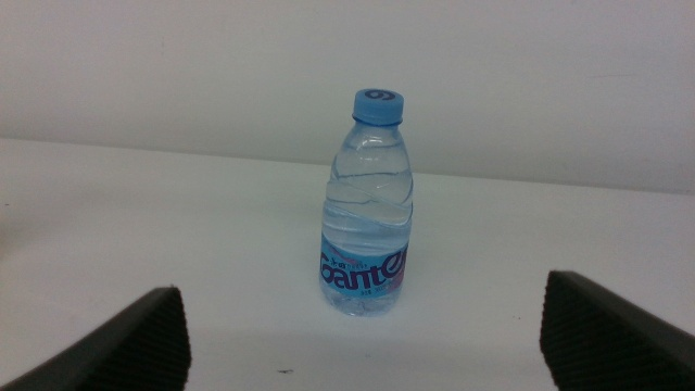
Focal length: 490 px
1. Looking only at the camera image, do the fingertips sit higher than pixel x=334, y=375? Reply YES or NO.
YES.
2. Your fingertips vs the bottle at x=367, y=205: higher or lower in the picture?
Lower.
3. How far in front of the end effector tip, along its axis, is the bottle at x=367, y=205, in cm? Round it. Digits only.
21
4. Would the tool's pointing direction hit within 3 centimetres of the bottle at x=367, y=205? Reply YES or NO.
NO.
